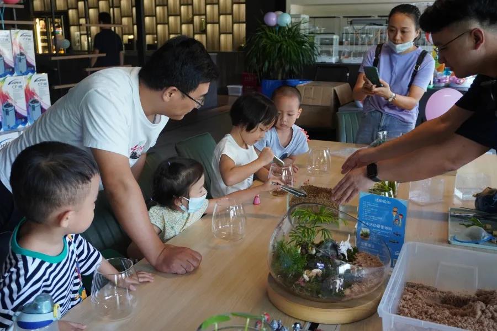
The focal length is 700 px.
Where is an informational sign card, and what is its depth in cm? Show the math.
Location: (381, 223)
Edge pixels: (376, 195), (392, 267)
Span in the image = sqrt((392 - 376)^2 + (267 - 195)^2) = 74 px
Physical span: about 19.4 cm
Depth = focal length * physical span / span in the image = 700 * 19.4 / 74 = 183.5 cm
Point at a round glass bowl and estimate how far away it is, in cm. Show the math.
Location: (326, 255)
Edge pixels: (271, 238), (387, 273)
Span in the image = sqrt((387 - 271)^2 + (273 - 238)^2) = 121 px
Physical span: about 29.0 cm
Depth = focal length * physical span / span in the image = 700 * 29.0 / 121 = 167.8 cm
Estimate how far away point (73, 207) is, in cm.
170.1
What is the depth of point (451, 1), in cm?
185.9
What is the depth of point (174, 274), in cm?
180.2
